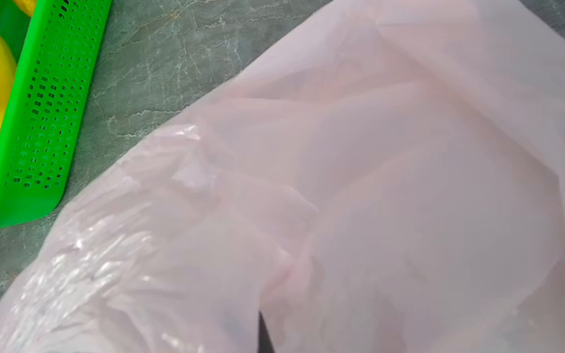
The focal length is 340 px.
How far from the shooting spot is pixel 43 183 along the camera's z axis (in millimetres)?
302

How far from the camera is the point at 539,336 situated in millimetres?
227

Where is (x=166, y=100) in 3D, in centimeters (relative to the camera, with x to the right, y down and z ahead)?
(-11.4, -7.0, 31.7)

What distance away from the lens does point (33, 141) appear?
0.278 m

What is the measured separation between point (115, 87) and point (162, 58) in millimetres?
62

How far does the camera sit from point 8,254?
1.158 feet

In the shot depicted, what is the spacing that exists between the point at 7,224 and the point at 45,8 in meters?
0.184

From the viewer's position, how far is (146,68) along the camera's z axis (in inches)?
12.98

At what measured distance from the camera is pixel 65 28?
0.286 m

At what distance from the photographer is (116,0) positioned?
1.160ft

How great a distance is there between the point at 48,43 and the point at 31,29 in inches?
0.83

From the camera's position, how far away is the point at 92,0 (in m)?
0.316

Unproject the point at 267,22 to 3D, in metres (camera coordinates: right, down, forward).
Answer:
(-0.015, -0.129, 0.297)

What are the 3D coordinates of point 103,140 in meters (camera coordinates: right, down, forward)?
(-0.189, -0.035, 0.334)

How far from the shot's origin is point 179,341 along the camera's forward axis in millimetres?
88
